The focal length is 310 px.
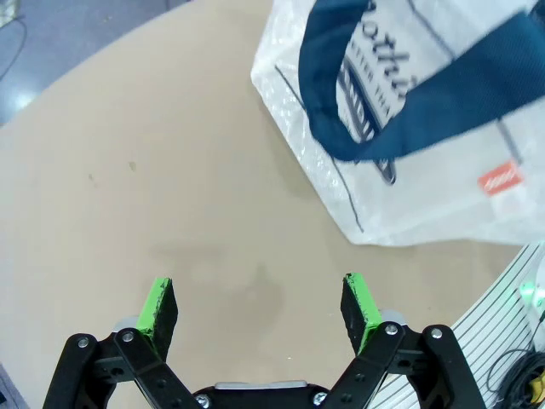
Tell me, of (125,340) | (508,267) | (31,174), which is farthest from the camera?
(508,267)

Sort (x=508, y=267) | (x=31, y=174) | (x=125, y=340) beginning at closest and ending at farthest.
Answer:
(x=125, y=340) → (x=31, y=174) → (x=508, y=267)

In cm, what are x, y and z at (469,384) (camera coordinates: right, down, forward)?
(5.9, 5.3, 6.8)

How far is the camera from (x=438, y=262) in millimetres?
369

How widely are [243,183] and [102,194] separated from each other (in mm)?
176

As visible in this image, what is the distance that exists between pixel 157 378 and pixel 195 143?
0.31m

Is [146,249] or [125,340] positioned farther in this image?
[146,249]

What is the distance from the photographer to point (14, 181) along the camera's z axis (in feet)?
1.08

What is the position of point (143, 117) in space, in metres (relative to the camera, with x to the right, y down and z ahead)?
(-0.161, -0.115, 0.353)

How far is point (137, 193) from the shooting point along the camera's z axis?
1.130ft

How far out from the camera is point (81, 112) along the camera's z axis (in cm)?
34.6

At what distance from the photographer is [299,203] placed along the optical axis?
14.16 inches

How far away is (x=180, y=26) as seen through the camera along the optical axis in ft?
1.21

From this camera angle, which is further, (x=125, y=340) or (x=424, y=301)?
(x=424, y=301)

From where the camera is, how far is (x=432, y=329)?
0.312 ft

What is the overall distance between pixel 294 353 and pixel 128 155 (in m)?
0.31

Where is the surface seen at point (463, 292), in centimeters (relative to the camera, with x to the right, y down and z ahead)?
(27.2, 11.9, 36.9)

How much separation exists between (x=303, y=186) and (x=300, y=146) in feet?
0.16

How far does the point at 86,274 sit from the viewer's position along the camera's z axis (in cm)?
33.0

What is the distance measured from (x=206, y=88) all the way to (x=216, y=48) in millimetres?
63

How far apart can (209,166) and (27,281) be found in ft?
1.00

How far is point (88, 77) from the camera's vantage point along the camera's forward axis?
0.35 meters

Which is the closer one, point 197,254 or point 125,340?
point 125,340
